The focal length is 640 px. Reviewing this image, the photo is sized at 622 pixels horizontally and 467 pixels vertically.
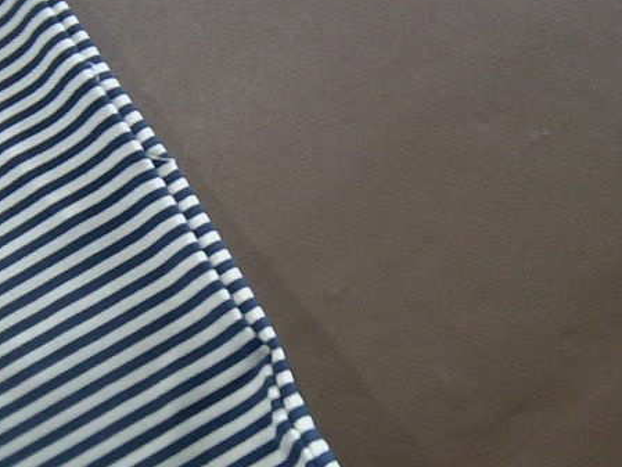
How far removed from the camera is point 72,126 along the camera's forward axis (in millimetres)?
191

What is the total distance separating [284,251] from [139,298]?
0.043 meters

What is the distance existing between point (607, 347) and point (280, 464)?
92 millimetres

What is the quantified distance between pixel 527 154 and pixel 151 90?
0.114 m

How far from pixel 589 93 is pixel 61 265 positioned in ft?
0.528

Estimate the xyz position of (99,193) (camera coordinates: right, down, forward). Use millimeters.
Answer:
(-62, -12, 186)

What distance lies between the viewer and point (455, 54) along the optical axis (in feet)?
0.640

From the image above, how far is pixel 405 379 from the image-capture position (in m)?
0.174

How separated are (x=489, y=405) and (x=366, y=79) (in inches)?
3.91

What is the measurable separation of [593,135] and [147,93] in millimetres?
132

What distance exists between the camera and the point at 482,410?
171 millimetres

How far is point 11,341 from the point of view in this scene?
175 mm

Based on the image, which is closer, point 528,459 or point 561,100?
point 528,459

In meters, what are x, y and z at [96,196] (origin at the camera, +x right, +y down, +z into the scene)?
(-0.063, -0.011, 0.186)

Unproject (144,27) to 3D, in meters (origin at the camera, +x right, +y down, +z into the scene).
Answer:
(-0.053, -0.065, 0.202)

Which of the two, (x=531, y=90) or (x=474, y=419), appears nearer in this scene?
(x=474, y=419)

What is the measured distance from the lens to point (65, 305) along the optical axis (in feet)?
0.585

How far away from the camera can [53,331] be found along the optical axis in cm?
17.6

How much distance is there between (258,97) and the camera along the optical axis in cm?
19.5

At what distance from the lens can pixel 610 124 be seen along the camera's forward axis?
0.618ft

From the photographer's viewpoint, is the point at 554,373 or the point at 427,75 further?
the point at 427,75
